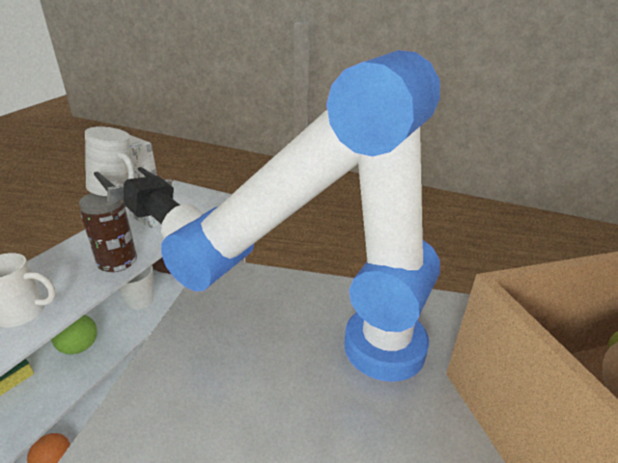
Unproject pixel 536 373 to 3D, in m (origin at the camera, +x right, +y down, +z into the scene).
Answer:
(0.217, 0.136, 0.386)

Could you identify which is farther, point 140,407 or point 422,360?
point 422,360

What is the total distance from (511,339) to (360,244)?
6.271 ft

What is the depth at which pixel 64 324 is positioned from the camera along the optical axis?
0.656 meters

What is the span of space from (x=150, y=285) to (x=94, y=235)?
8.45 inches

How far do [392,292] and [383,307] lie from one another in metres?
0.027

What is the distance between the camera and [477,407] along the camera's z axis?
485mm

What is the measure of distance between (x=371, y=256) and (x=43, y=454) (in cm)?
71.3

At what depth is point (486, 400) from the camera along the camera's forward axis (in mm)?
467

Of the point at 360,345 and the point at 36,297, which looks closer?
the point at 360,345

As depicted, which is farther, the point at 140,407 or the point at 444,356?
the point at 444,356

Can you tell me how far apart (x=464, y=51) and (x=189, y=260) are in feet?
8.334

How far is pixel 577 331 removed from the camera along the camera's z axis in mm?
552

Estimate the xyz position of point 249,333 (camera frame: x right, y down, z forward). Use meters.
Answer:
(-0.088, 0.151, 0.601)

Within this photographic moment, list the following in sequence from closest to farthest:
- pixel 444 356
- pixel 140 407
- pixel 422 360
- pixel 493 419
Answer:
pixel 493 419 < pixel 140 407 < pixel 422 360 < pixel 444 356

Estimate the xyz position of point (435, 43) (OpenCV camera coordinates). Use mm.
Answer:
(799, -1182, 2544)

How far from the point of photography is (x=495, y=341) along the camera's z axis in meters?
0.438

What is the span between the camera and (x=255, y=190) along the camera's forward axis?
1.567 ft

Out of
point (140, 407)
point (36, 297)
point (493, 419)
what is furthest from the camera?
point (36, 297)

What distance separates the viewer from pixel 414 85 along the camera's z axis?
36.9cm

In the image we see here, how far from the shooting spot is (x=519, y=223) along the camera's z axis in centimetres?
257.6

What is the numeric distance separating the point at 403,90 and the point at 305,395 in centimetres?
37.8

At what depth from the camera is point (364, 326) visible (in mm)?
553
